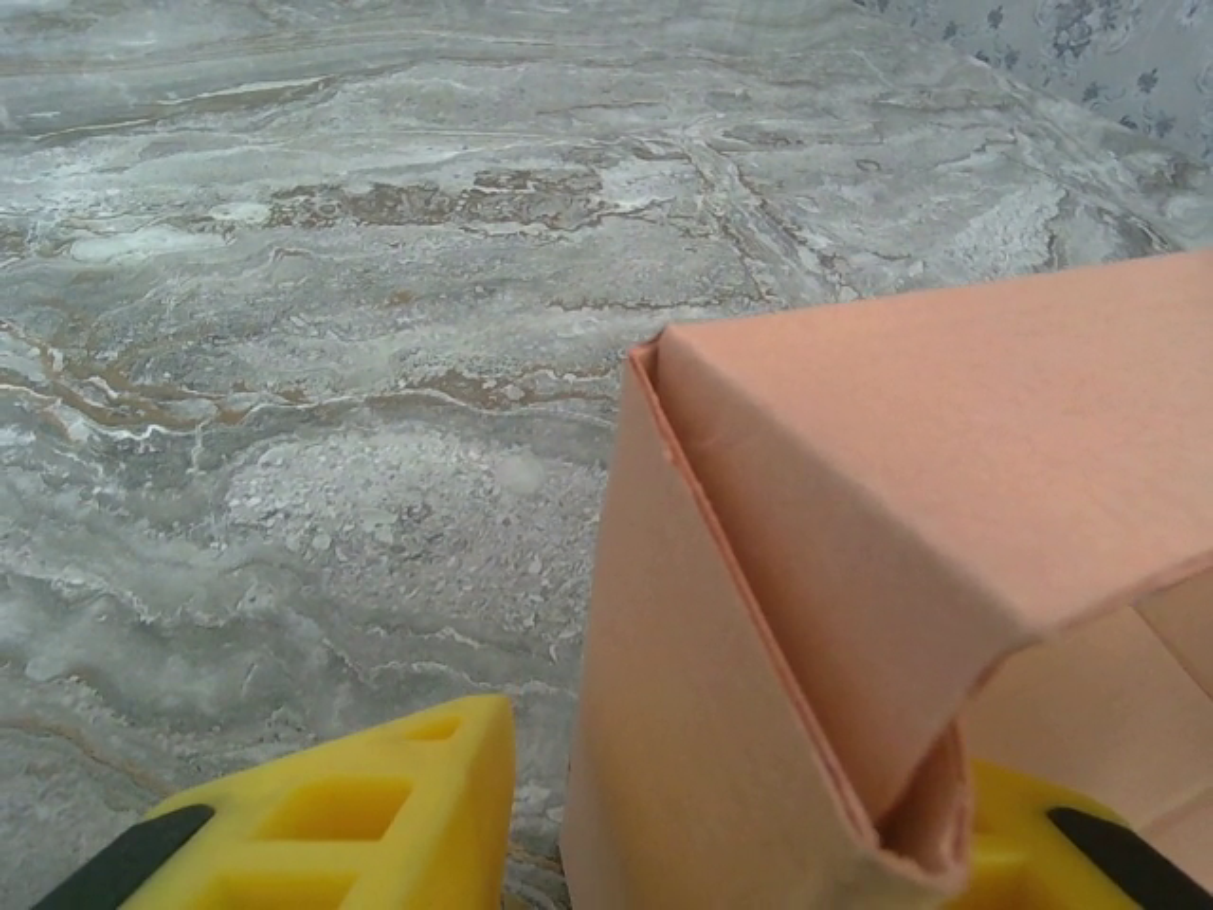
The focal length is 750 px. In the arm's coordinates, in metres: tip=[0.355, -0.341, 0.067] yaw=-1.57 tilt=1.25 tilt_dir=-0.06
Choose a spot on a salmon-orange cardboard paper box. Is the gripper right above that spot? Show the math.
Salmon-orange cardboard paper box: pixel (906, 531)
Where the gripper would land: (626, 736)
Offset right in the image ≈ 0.009 m
Offset up in the image ≈ -0.010 m, ignoring height (the point only appears above the landing spot because of the viewpoint)
Image right, in the arm's axes = (cos(yaw), sin(yaw)) = (cos(-1.57), sin(-1.57)) = (0.001, -1.000)
Image up, in the arm's axes = (-sin(yaw), cos(yaw)) = (1.000, 0.001)
Move = offset right · image right + offset up · image up = 0.009 · (0.001, -1.000) + (-0.010) · (1.000, 0.001) = (-0.010, -0.009) m
New position = tip + move = (0.355, -0.341) + (-0.010, -0.009) = (0.345, -0.350) m
Distance to move = √((-0.010)² + (-0.009)²) = 0.013 m
Lined up (within 0.02 m)? 0.013 < 0.02, so yes
